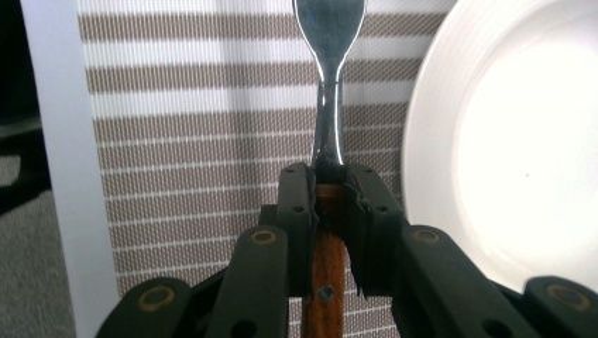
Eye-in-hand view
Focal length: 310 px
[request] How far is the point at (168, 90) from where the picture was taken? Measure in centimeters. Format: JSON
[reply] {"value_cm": 14.3}
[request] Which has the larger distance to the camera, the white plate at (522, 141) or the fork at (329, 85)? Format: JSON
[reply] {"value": "white plate"}
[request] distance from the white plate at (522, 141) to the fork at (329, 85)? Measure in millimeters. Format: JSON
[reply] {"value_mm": 140}
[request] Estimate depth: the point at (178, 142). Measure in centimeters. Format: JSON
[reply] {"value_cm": 14.7}
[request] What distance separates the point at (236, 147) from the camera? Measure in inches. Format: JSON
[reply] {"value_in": 6.0}
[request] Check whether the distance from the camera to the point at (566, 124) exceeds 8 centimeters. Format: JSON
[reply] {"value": true}
